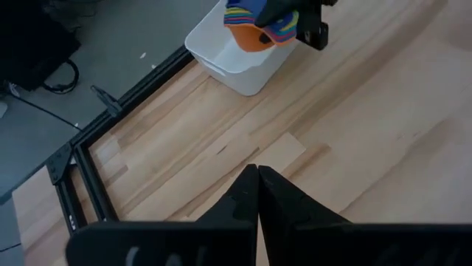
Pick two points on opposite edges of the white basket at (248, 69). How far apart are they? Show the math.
Physical span ~ 16.1 cm
Edge pixels: (197, 25), (275, 70)
Span in the image = sqrt((275 - 197)**2 + (70 - 25)**2) = 90 px
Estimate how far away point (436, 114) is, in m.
0.322
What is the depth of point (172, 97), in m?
0.465
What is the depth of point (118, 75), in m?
1.785
